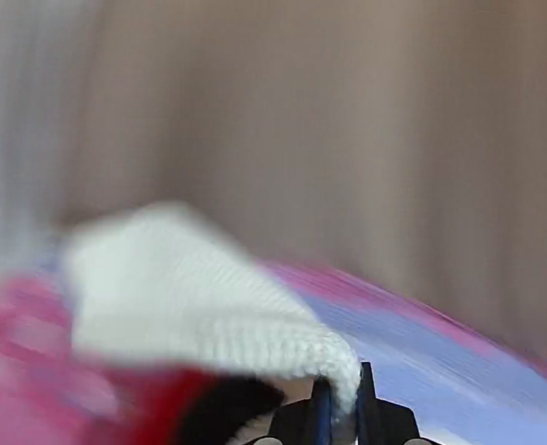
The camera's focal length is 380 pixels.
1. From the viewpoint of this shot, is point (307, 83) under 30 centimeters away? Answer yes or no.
no
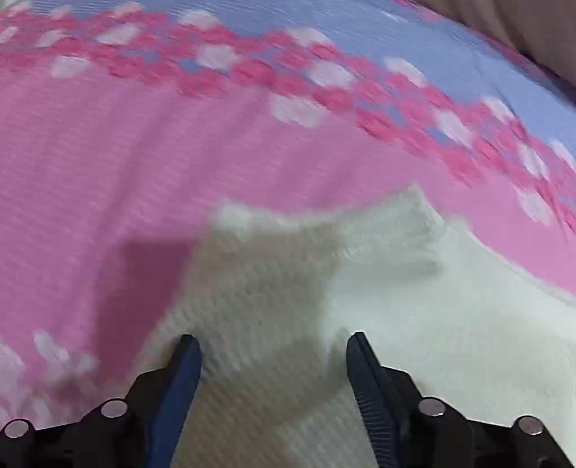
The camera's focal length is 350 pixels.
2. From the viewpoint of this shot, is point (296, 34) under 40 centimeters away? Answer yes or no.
yes
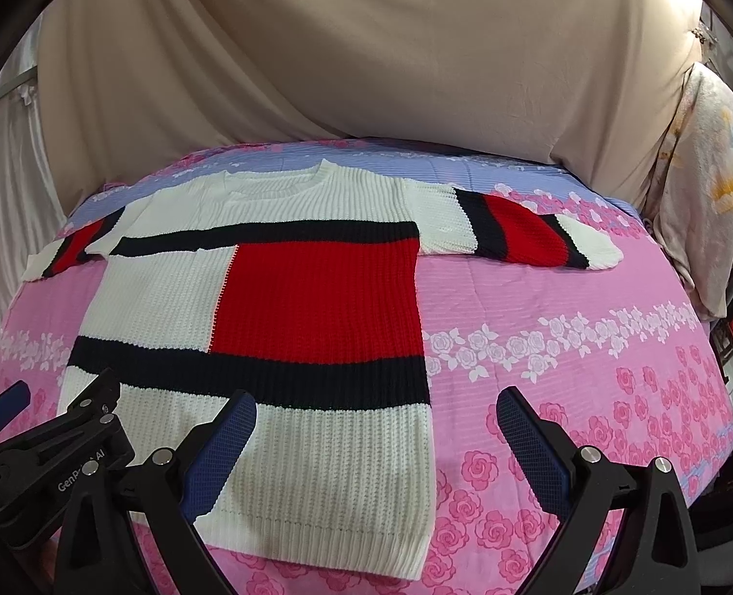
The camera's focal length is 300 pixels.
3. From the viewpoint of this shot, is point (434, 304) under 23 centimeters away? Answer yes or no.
no
